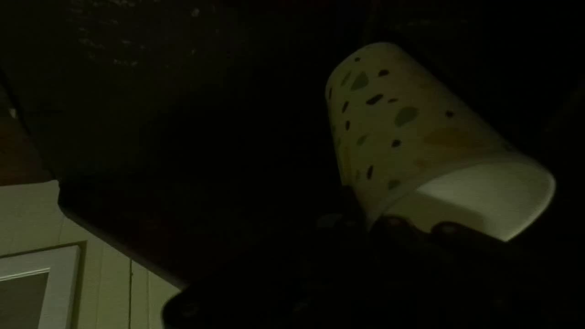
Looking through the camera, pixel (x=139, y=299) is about 62.5cm away.
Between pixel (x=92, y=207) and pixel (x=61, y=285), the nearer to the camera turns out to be pixel (x=92, y=207).
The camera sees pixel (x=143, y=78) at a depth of 20.9cm.
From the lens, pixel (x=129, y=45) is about 19.2cm away.
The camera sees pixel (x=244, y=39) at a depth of 20.9cm.
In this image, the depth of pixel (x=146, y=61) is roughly 20.2cm.
